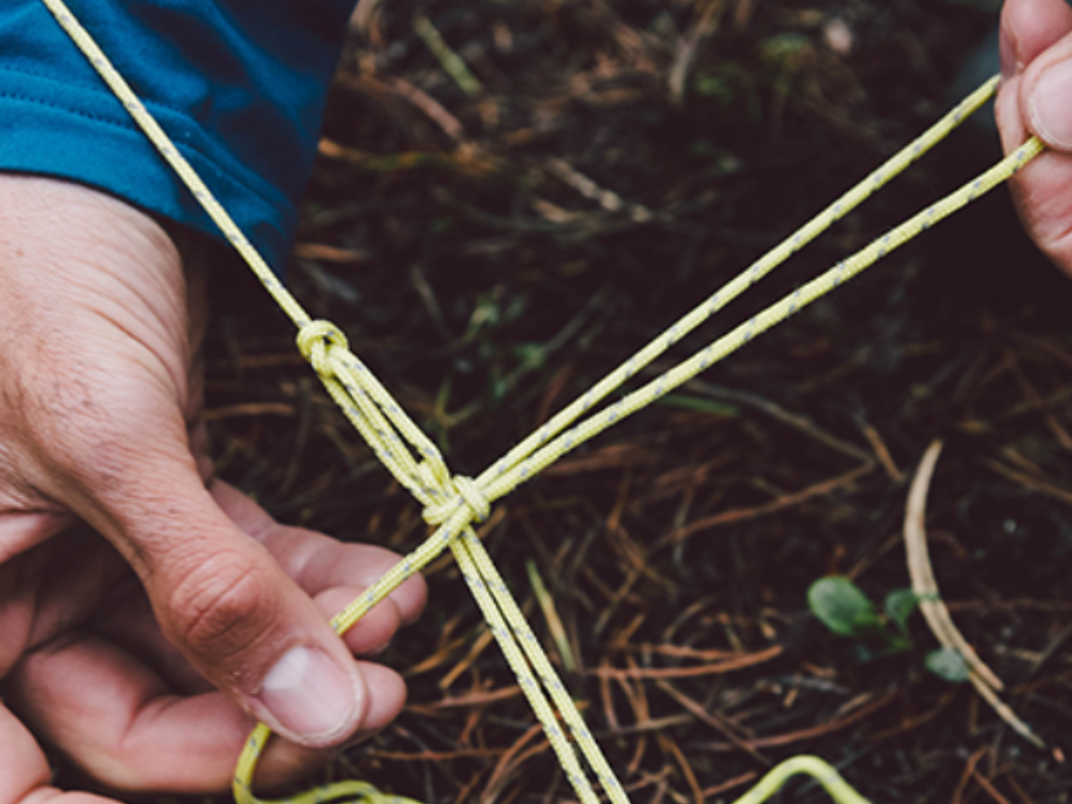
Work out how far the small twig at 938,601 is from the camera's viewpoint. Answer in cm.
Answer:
29.7cm
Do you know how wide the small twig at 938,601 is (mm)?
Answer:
6mm
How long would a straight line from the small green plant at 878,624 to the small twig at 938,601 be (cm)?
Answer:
2.1cm
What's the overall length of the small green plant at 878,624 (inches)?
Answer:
1.7in
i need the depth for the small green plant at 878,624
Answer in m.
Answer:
0.285m
